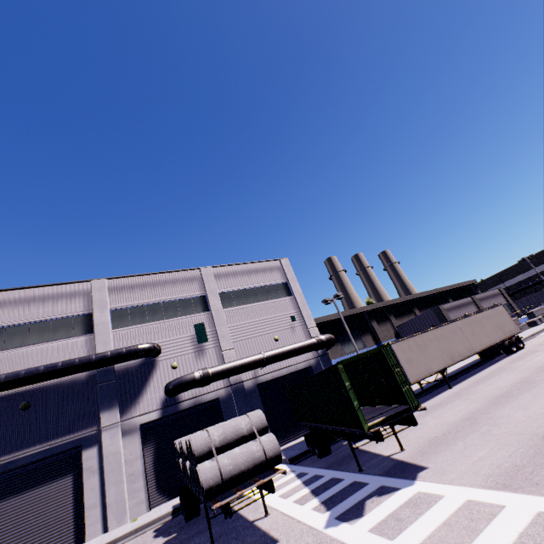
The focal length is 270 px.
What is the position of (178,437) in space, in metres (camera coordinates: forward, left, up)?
(17.39, 5.95, -10.57)

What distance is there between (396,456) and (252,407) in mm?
11651

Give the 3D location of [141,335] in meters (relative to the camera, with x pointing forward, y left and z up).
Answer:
(19.42, 9.32, -4.52)

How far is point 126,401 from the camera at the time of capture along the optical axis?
17141 mm

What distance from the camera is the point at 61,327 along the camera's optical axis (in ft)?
59.3

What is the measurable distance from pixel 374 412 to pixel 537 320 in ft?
132

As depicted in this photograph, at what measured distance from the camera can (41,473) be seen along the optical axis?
14484 millimetres

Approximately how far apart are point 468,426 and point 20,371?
2217 cm

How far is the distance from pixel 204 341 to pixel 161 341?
2999mm

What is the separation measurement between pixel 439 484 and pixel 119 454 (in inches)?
647

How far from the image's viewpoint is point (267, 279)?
25.8 meters

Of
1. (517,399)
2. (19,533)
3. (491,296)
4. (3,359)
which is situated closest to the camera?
(517,399)

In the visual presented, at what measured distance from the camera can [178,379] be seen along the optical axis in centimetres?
1781

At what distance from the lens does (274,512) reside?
9.27 m

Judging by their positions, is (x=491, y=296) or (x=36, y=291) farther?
(x=491, y=296)

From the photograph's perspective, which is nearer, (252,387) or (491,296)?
(252,387)

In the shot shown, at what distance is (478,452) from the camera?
792cm

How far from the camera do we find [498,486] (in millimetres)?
6000

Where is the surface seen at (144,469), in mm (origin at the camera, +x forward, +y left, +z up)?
(15773, 7369, -11460)

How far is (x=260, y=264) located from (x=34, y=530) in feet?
70.6

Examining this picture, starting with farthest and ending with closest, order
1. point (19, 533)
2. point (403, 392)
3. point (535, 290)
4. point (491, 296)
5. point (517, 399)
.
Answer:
point (535, 290) > point (491, 296) > point (19, 533) > point (517, 399) > point (403, 392)

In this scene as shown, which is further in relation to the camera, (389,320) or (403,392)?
(389,320)

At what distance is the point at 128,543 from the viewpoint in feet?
38.9
